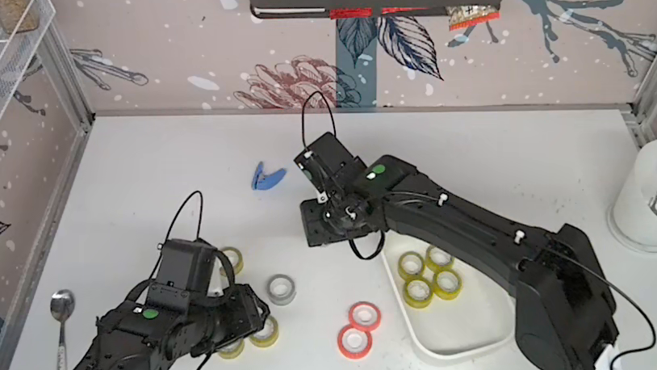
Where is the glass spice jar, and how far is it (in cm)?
(8, 0), 86.5 cm
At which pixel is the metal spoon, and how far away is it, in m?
(63, 304), 0.937 m
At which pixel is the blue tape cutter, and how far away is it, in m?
(262, 182), 1.096 m
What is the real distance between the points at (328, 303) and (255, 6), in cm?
48.7
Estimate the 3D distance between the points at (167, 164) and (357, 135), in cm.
39.6
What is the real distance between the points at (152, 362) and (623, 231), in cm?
79.2
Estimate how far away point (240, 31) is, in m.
1.14
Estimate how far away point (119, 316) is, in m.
0.61
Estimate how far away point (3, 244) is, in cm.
100.2
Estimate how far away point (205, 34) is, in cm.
113.4
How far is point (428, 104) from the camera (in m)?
1.26
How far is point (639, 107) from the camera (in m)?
1.25
